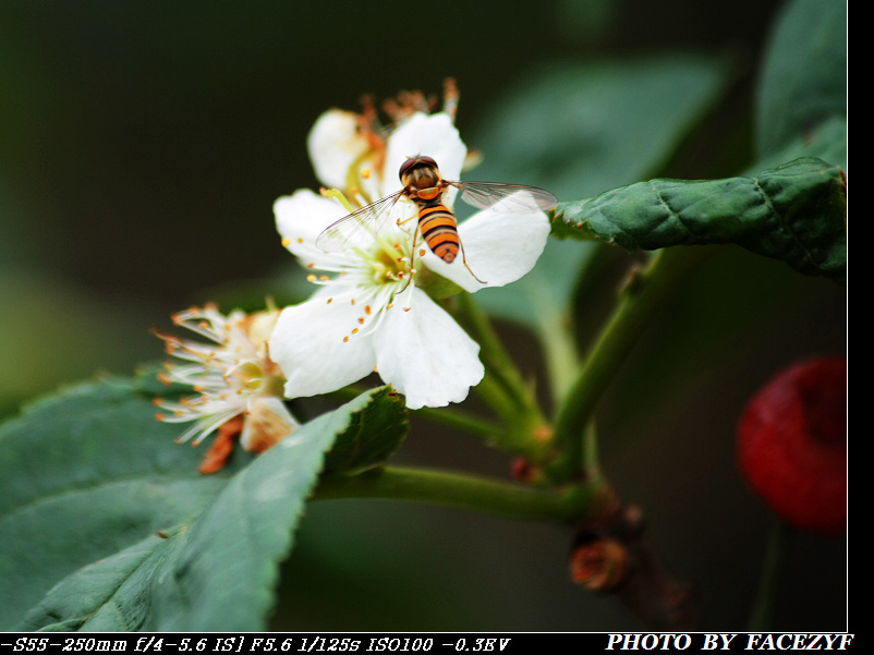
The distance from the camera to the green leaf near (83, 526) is 95mm.
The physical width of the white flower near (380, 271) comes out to 19mm.
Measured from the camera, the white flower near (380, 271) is 93mm away.
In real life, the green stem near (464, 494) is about 21mm long.
